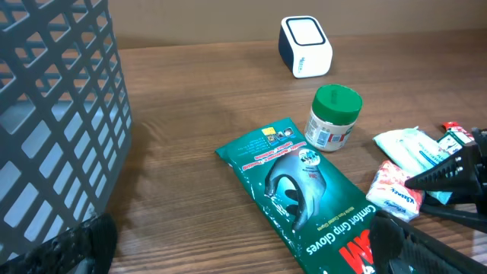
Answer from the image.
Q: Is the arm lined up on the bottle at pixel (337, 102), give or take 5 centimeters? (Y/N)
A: N.
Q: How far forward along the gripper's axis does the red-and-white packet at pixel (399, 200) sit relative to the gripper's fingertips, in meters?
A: 0.165 meters.
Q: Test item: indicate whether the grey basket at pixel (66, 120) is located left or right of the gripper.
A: Left.
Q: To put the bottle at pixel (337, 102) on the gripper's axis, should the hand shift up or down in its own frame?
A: Down.
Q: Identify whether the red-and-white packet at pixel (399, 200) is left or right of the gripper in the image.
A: Right.
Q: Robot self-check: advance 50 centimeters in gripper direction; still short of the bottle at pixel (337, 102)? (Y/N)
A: N.
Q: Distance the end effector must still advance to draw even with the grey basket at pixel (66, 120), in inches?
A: 4.4 inches.
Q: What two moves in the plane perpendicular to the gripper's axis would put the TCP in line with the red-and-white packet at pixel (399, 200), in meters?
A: Right: 0.191 meters and down: 0.130 meters.
